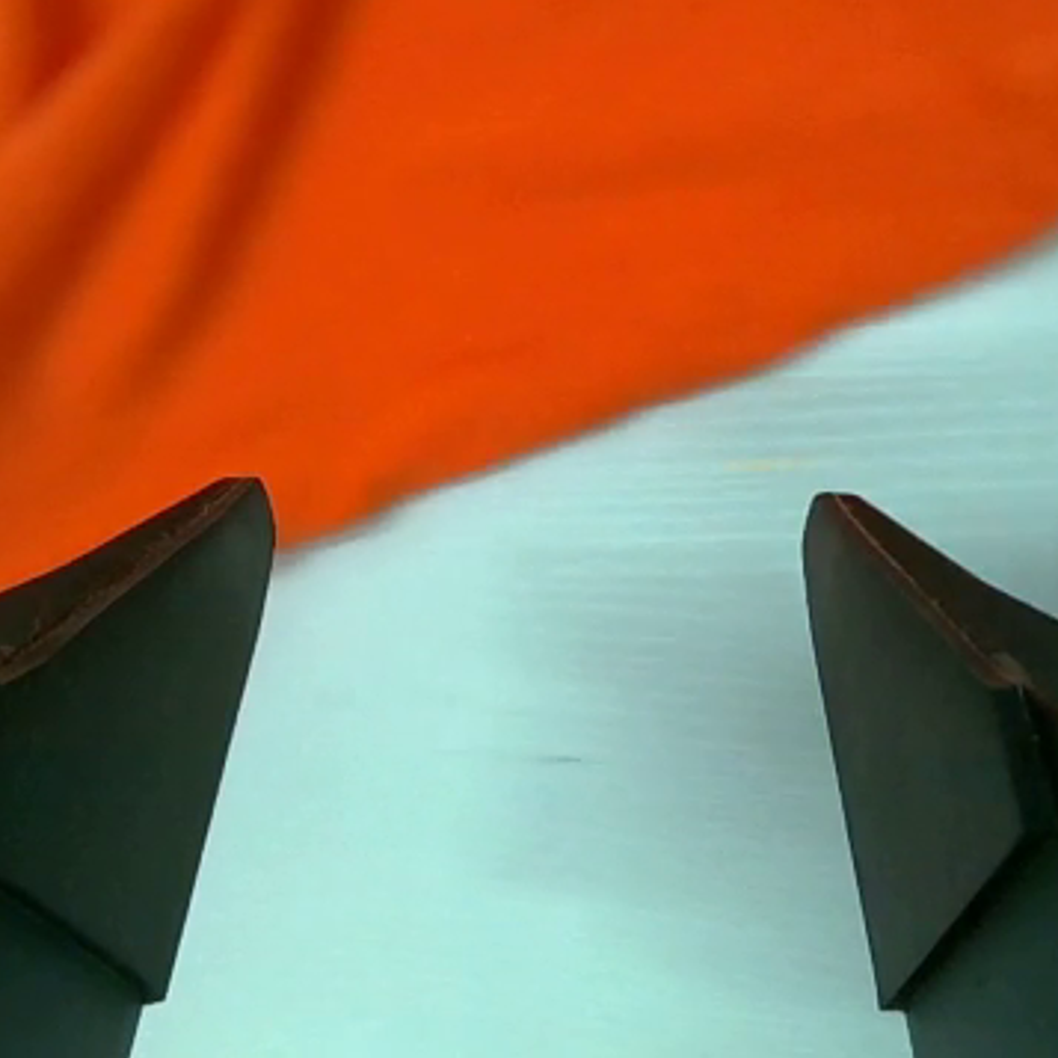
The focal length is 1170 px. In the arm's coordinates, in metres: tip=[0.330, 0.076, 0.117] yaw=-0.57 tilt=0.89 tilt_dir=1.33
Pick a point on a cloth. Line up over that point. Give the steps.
Cloth: pixel (339, 81)
Going straight down, the gripper lands at: (734, 445)
Error right in the image ≈ -0.095 m
Error up in the image ≈ 0.081 m
Image right, in the arm's axes = (cos(yaw), sin(yaw)) = (cos(-0.57), sin(-0.57)) = (0.842, -0.540)
Image up, in the arm's axes = (-sin(yaw), cos(yaw)) = (0.540, 0.842)
Move = error right × image right + error up × image up = -0.095 × (0.842, -0.540) + 0.081 × (0.540, 0.842) = (-0.036, 0.120) m
Goal = tip + move = (0.330, 0.076) + (-0.036, 0.120) = (0.294, 0.196) m
Distance to move = √((-0.036)² + 0.120²) = 0.125 m
Lined up before the move (within 0.02 m)? 0.125 ≥ 0.02, so no
